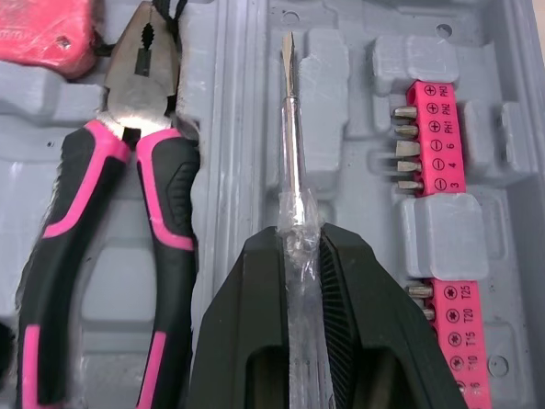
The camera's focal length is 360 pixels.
the spot at pixel (299, 85) depth estimate:
5 in
the spot at pixel (186, 0) camera range:
6 in
range to the spot at pixel (20, 41):
5 in
distance camera to the spot at pixel (445, 77):
6 in
lens-to-spot at pixel (322, 156) distance:
5 in
sensor-to-spot at pixel (376, 75) distance:
6 in
the spot at pixel (445, 225) z distance from camera:
5 in
direct distance the spot at pixel (186, 0)–the spot at pixel (445, 225):
5 in
